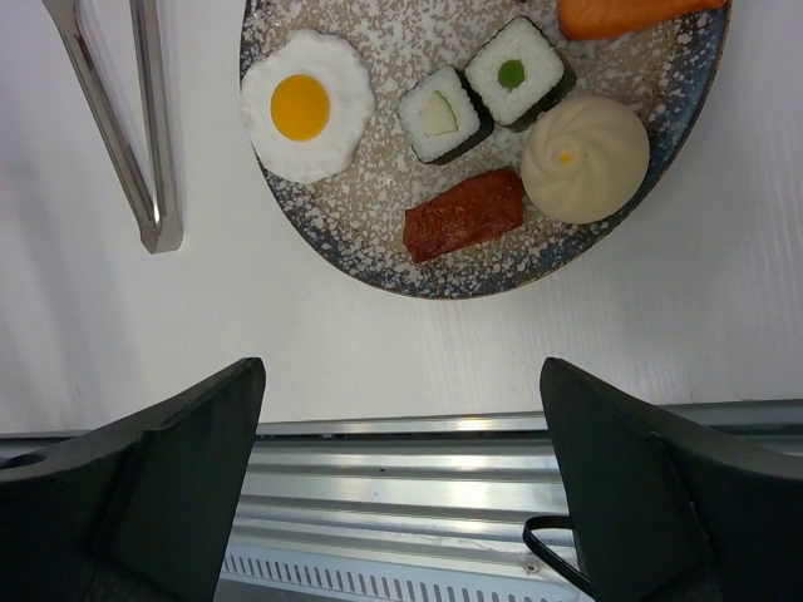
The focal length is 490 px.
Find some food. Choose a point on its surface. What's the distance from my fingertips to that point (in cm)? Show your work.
Where the fingertips would meet: at (400, 370), depth: about 14.9 cm
Food: at (305, 107), depth: about 30.4 cm
Forward = object depth - fingertip depth = 30.4 - 14.9 = 15.5 cm
Right of the fingertips: about -6.1 cm
Down from the fingertips: about -14.3 cm
Straight-line distance = sqrt(forward^2 + right^2 + down^2) = sqrt(15.5^2 + (-6.1)^2 + (-14.3)^2) = 22.0 cm
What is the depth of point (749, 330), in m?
0.24
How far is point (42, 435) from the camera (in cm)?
56.2
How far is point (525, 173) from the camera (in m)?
0.24
